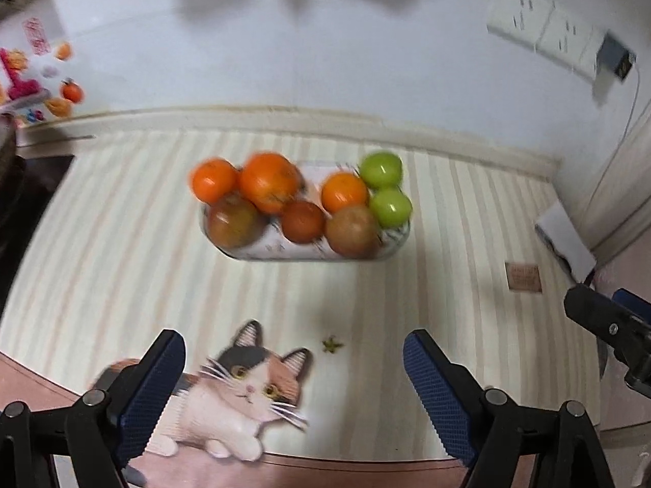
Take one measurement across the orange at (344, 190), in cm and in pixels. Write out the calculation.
True span: about 6.0 cm
Endpoints: (321, 196), (365, 185)
Apparent span = sqrt((365 - 321)^2 + (196 - 185)^2) = 45 px
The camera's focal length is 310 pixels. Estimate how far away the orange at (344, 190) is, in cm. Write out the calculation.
Distance = focal length * true span / apparent span = 310 * 6.0 / 45 = 41.3 cm
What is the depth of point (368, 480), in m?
0.264
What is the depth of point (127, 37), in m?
0.366
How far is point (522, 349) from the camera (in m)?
0.329
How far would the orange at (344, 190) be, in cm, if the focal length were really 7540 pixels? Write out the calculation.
Distance = focal length * true span / apparent span = 7540 * 6.0 / 45 = 1005.3 cm
